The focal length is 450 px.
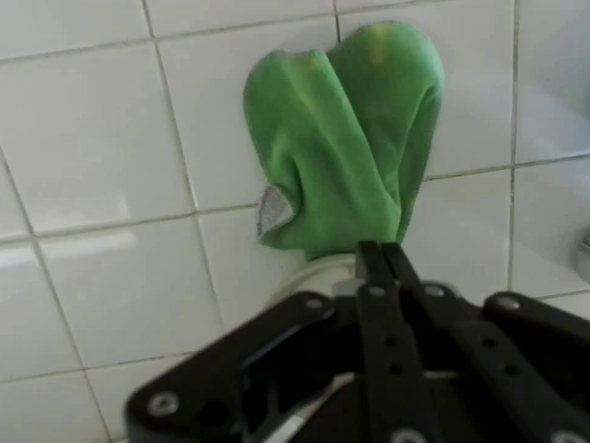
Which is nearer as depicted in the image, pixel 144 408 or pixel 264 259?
pixel 144 408

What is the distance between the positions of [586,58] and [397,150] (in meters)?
0.136

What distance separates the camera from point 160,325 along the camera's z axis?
343 millimetres

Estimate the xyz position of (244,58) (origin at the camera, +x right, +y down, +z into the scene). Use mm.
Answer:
(-31, -101, 278)

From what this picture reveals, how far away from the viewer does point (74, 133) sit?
289mm

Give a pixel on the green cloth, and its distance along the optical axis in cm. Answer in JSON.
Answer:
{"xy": [345, 159], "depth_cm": 26.9}

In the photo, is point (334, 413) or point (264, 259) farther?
point (264, 259)

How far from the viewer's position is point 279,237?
0.995 ft

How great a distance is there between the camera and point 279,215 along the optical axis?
30.1 cm

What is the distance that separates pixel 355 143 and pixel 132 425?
215 millimetres

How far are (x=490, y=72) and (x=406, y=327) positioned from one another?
0.242 metres

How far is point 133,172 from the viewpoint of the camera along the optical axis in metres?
0.300

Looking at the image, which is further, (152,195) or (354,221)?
(152,195)

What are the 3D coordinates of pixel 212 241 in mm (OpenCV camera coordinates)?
(-58, 14, 320)

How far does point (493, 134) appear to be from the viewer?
303mm

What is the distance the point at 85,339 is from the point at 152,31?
0.747 feet

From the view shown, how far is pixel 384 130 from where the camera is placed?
0.923ft

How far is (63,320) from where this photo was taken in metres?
0.337
